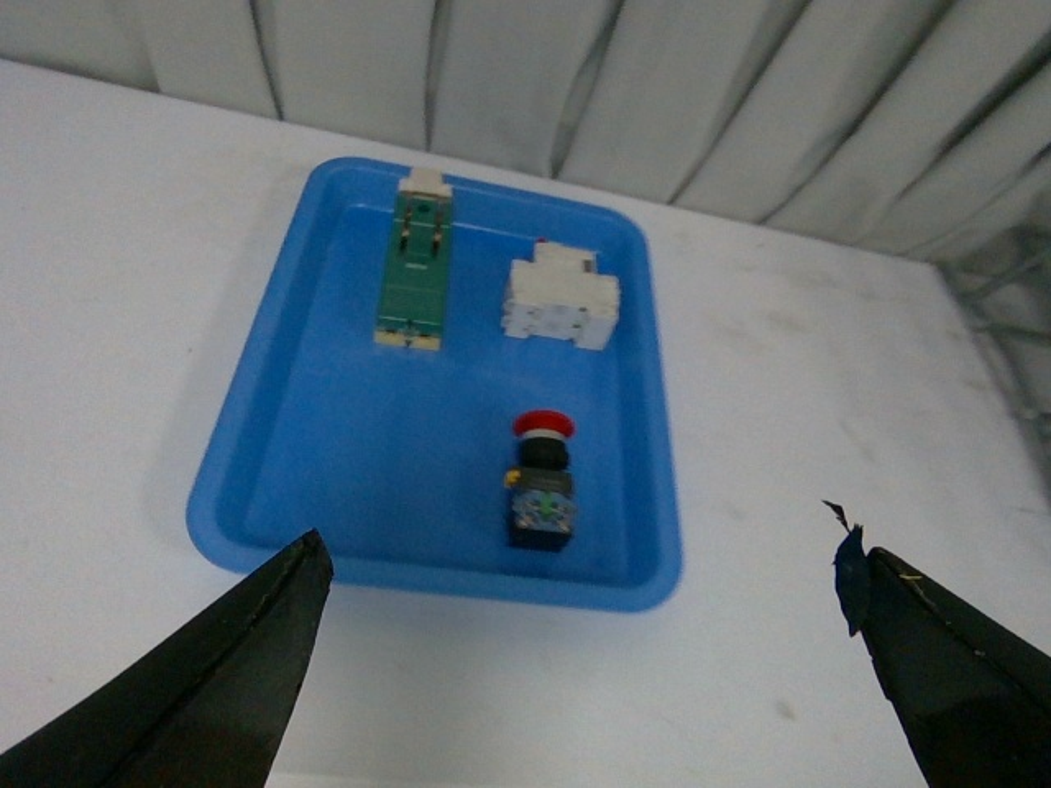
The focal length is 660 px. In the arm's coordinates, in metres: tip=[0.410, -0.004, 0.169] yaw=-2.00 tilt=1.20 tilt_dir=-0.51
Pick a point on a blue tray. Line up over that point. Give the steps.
Blue tray: at (261, 476)
Spot straight below the gripper: below the image
Offset right in the image ~ -0.106 m
Offset up in the image ~ 0.150 m
Image right, in the arm's axes = (cos(yaw), sin(yaw)) = (cos(-2.00), sin(-2.00)) = (-0.416, -0.909)
Image up, in the arm's axes = (-sin(yaw), cos(yaw)) = (0.909, -0.416)
Move = offset right * image right + offset up * image up = -0.106 * (-0.416, -0.909) + 0.150 * (0.909, -0.416) = (0.180, 0.034) m
New position = tip + move = (0.410, -0.004) + (0.180, 0.034) = (0.590, 0.030) m
Distance to move = sqrt(0.180**2 + 0.034**2) = 0.183 m
Lined up to begin with (within 0.02 m)? 0.183 >= 0.02, so no
